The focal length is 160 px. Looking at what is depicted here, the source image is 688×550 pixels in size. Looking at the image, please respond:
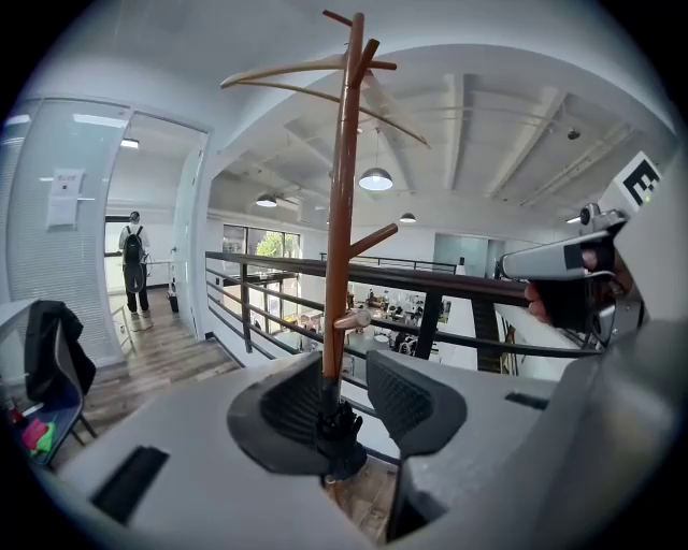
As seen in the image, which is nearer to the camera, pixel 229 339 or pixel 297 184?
pixel 229 339

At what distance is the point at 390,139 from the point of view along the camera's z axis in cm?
277.1

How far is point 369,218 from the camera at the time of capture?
5.848 m

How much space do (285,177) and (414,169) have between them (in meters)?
3.609

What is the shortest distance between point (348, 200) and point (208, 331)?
2.262 m

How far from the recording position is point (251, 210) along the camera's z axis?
4174 millimetres

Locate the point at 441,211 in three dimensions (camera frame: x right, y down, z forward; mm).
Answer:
(3210, -2119, 4786)

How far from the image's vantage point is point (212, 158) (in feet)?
4.141

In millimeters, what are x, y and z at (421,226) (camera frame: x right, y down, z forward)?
(2663, -1677, 5231)

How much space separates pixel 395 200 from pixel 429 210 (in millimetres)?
1258

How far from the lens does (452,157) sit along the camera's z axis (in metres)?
2.949

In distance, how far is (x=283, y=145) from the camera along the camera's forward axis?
2794 millimetres

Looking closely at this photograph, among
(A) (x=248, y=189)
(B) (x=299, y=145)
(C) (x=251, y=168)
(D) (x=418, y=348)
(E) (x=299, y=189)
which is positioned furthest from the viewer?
(E) (x=299, y=189)

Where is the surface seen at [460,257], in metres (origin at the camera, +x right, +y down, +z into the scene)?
(4.072, -0.599, 5.033)

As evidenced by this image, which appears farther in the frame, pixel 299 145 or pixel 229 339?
pixel 299 145

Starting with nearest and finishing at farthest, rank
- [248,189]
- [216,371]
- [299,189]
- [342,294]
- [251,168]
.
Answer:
[342,294]
[216,371]
[251,168]
[248,189]
[299,189]

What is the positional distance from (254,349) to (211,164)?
6.607 ft

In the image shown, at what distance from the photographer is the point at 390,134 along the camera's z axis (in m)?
2.645

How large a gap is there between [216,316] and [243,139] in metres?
2.056

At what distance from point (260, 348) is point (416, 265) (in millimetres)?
5627

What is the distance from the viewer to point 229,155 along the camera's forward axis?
139.0 centimetres

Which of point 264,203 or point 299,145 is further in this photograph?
point 264,203

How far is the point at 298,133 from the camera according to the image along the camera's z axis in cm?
251.7
